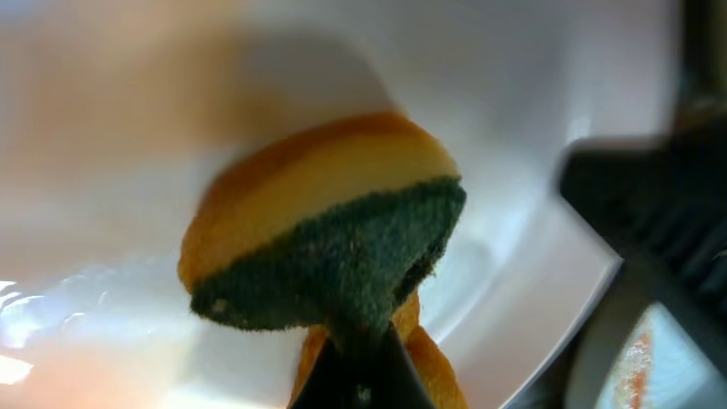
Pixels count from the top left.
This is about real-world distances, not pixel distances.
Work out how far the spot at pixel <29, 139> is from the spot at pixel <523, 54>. About 105 mm.
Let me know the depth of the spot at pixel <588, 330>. 166 mm from the camera.
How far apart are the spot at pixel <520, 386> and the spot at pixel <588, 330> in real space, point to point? roughly 38 mm
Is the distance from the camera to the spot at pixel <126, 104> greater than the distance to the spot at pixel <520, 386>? Nope
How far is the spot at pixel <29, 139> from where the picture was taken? About 67 mm from the camera.
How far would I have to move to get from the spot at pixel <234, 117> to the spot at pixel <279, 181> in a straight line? Roughly 16 mm in a straight line.
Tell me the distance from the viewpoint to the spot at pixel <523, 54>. Somewhere near 98 mm.
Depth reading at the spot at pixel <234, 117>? The camera is 80 mm from the spot at pixel <234, 117>.
